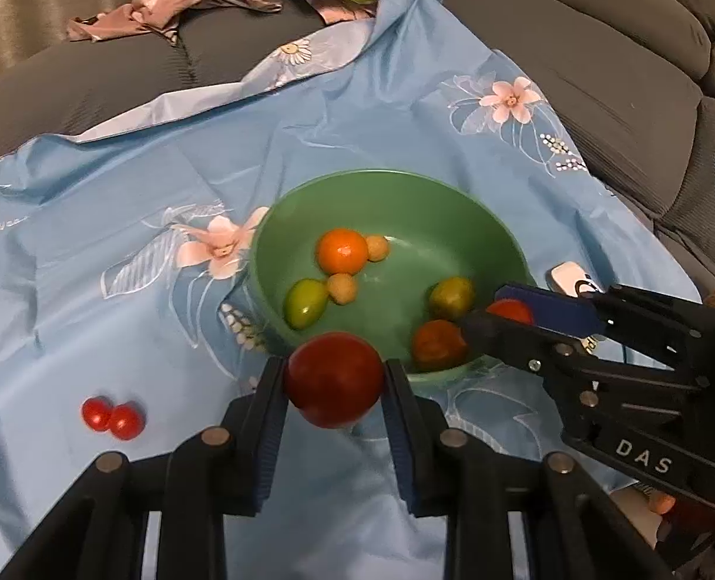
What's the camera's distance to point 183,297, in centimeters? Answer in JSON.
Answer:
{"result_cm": 28}
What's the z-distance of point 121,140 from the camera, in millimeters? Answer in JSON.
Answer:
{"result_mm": 425}
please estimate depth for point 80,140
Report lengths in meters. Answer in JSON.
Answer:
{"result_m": 0.37}
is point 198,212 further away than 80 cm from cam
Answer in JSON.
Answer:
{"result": false}
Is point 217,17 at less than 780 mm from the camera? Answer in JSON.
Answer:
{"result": true}
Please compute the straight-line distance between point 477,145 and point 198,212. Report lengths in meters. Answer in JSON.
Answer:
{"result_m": 0.44}
